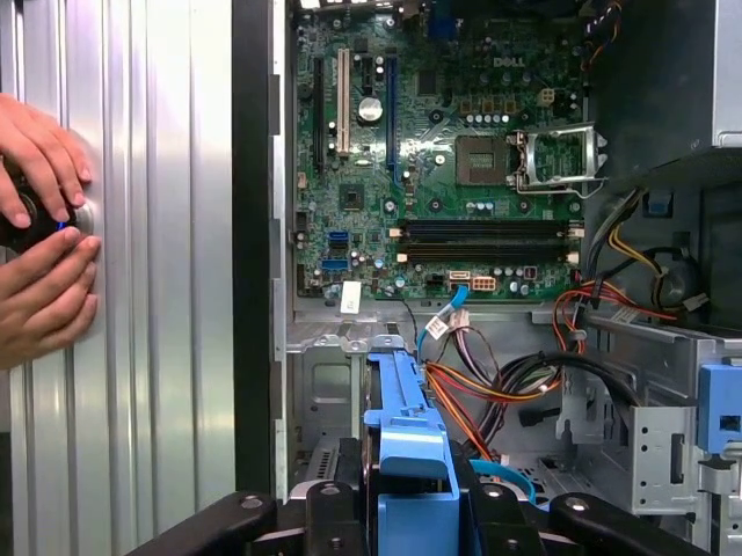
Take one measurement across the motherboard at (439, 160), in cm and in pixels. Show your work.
Physical size ≈ 22.7 cm
Endpoints: (436, 297), (442, 26)
Apparent size = √((442 − 436)² + (297 − 26)²) = 271 px
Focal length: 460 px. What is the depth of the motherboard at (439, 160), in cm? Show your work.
Distance = focal length × physical size / apparent size = 460 × 22.7 / 271 = 38.5 cm
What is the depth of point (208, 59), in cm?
40.7
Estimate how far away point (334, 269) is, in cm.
38.7
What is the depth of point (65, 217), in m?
0.380
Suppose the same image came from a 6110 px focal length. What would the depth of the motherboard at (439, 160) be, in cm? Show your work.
Distance = focal length × physical size / apparent size = 6110 × 22.7 / 271 = 511.8 cm
